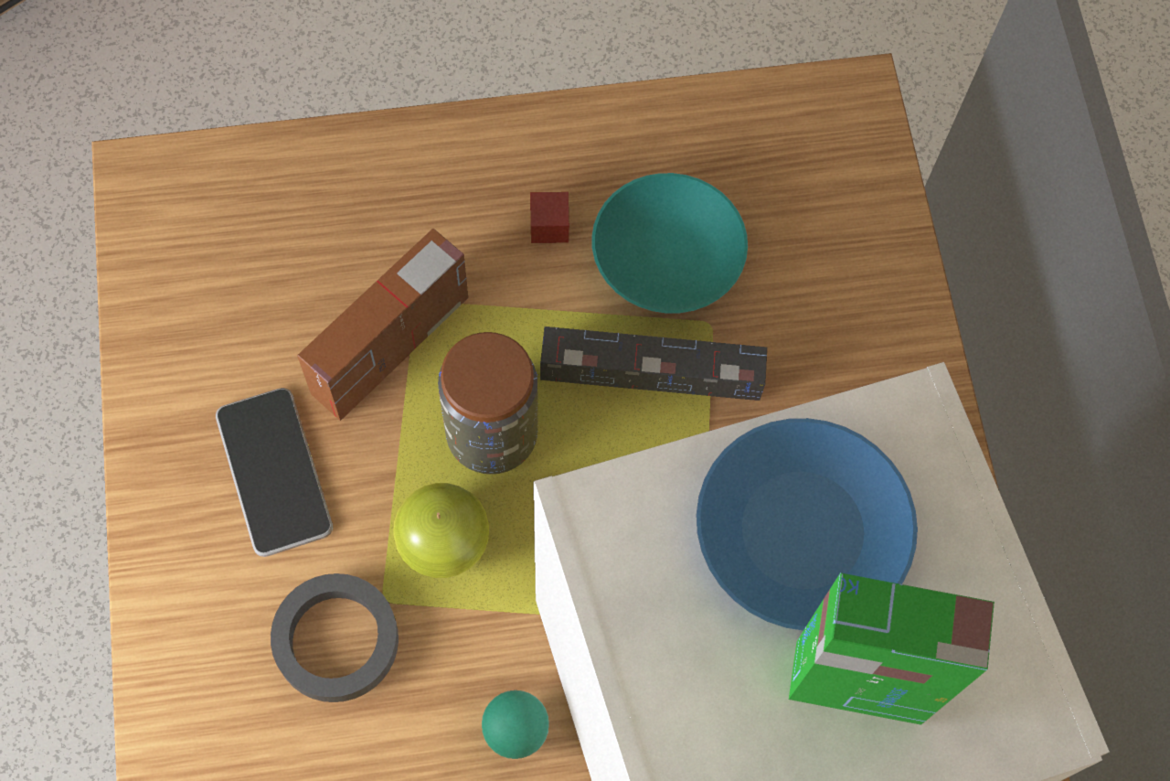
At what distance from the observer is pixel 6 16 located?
107.34 inches

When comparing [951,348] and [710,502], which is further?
[951,348]

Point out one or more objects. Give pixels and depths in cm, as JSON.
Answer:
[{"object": "phone", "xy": [273, 472], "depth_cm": 148.1}, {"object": "ball", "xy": [515, 724], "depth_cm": 135.6}]

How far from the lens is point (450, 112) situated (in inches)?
64.24

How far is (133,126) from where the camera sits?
2.656 meters

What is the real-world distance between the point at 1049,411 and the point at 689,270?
0.401 meters

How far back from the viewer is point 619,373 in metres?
1.494

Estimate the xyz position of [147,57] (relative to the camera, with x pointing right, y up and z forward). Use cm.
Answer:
(-71.8, 54.7, 270.4)

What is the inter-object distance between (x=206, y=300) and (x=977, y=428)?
730 millimetres

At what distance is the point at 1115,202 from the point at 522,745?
69.1cm

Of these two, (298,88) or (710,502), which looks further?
(298,88)

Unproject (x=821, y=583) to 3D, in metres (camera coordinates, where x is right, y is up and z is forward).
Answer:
(0.160, -0.130, 1.116)

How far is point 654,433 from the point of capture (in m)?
1.511

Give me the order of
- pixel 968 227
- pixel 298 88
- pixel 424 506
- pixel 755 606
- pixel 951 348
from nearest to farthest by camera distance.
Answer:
pixel 755 606 < pixel 424 506 < pixel 951 348 < pixel 968 227 < pixel 298 88

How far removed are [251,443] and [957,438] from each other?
65.4 cm

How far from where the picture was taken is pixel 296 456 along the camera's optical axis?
4.879 ft

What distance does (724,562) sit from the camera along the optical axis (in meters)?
1.108

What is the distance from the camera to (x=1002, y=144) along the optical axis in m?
1.697
